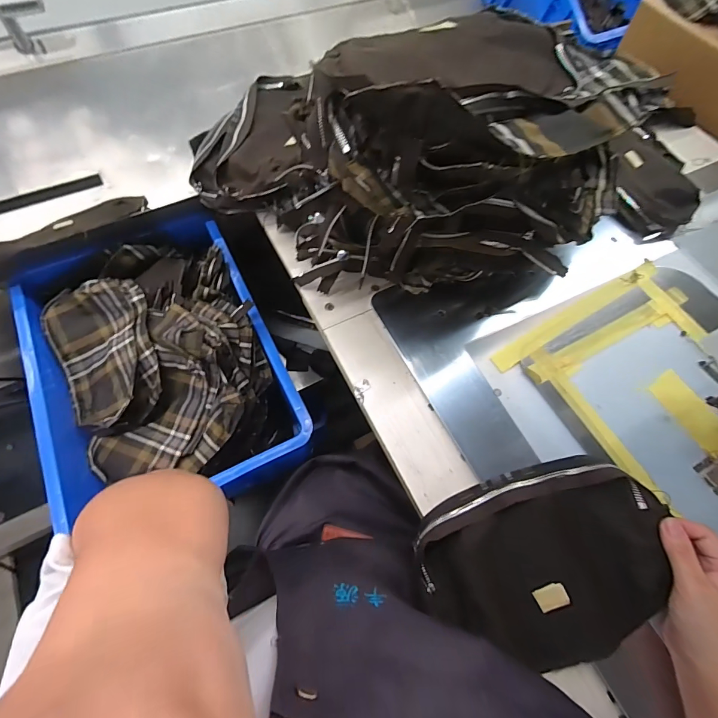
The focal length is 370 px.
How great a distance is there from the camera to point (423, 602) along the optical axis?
13.82 inches

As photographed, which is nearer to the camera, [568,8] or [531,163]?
[531,163]

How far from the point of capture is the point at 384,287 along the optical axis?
1.630ft

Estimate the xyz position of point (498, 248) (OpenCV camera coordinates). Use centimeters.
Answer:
(16.5, -13.1, 44.1)

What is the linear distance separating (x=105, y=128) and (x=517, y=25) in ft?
2.512

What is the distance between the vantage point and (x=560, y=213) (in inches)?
16.89

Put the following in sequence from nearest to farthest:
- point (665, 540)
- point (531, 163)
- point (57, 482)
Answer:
1. point (531, 163)
2. point (665, 540)
3. point (57, 482)

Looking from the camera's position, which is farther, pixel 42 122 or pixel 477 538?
pixel 42 122

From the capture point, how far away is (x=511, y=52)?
1.184 ft

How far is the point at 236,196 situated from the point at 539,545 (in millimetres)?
550

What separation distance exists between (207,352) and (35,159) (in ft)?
1.745

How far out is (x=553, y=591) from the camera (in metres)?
0.348

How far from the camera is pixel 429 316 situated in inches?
19.54

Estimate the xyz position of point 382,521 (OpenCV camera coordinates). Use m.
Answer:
(0.030, 0.213, 0.489)

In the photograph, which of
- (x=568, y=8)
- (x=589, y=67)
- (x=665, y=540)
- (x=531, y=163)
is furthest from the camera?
(x=568, y=8)

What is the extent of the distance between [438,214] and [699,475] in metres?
0.400

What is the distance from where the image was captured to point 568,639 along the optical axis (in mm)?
334

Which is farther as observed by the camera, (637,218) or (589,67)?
(637,218)

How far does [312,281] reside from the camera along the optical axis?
1.587ft

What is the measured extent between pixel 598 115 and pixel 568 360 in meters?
0.255

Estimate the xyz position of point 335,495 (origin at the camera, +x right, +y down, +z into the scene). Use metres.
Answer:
(-0.033, 0.195, 0.531)

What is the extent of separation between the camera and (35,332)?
621 millimetres

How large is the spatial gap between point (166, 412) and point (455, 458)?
47.3cm
